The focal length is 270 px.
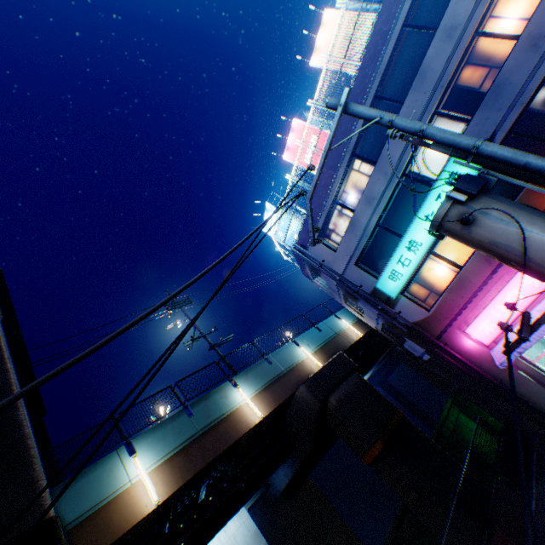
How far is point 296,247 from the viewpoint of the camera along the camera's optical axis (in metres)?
18.5

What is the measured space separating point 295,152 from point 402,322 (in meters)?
13.4

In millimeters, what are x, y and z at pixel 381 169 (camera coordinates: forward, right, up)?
(13969, 5566, 5304)

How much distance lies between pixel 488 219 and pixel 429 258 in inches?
447

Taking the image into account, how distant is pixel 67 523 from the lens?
27.9 feet

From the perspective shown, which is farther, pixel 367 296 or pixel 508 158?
pixel 367 296

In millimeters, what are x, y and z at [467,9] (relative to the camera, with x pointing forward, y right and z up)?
(10500, 7498, 10123)

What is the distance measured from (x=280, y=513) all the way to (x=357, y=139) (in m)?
24.8

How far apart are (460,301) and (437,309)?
111cm

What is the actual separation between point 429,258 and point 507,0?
1017 cm

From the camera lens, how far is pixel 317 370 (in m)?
15.2

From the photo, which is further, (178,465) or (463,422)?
(463,422)

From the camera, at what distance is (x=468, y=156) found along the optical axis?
4102 millimetres

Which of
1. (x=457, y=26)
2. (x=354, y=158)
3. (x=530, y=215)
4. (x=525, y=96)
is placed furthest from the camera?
(x=354, y=158)

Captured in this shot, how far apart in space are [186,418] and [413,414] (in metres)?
55.7

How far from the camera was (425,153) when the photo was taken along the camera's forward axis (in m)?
13.0

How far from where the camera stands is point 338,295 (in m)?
19.2

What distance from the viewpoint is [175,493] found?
35.5 ft

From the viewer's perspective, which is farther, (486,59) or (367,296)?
(367,296)

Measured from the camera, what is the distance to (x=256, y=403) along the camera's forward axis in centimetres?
1351

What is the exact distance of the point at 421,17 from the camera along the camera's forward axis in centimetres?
1202

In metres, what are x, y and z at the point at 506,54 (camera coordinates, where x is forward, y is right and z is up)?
(10.48, 8.99, 8.40)

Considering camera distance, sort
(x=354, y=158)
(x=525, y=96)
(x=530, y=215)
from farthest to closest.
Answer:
(x=354, y=158) > (x=525, y=96) > (x=530, y=215)
